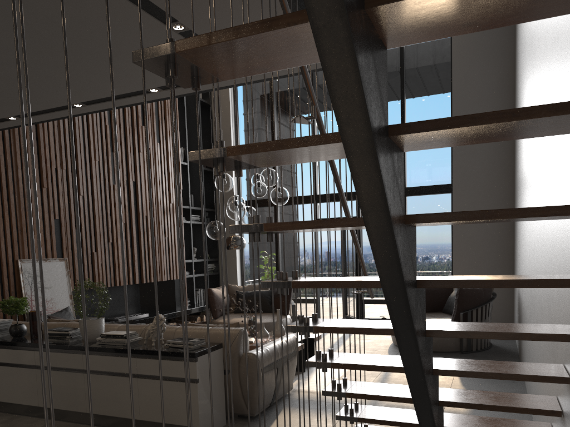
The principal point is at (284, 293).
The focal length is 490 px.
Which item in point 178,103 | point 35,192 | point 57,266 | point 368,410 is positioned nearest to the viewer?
point 35,192

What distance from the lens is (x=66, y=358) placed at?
4.24 meters

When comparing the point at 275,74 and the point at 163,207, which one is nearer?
the point at 275,74

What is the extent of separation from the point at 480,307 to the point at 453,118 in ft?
19.0

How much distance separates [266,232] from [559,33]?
1893 mm

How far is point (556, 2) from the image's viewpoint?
1.05m

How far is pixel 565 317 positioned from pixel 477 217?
3.49 ft

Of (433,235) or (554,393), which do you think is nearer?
(554,393)

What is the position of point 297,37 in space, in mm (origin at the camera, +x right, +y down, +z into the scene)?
(30, -617, 1177)

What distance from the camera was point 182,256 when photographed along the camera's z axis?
1.36 meters

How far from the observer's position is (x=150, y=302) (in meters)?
8.55

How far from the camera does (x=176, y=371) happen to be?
3791 millimetres

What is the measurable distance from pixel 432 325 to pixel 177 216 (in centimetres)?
122

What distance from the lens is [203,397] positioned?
12.5ft

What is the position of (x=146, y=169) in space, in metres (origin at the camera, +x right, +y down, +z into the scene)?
(-2.25, -2.00, 7.91)

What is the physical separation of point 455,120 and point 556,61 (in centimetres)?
183

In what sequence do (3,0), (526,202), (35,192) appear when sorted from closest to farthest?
(35,192) < (3,0) < (526,202)

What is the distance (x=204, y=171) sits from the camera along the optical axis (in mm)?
10038

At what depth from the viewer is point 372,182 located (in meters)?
1.23

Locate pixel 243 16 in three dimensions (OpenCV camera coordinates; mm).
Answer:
(-152, -1017, 1792)

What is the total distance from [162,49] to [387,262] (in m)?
0.85

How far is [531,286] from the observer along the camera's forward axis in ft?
5.30

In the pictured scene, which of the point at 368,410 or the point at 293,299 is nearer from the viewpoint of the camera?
the point at 368,410
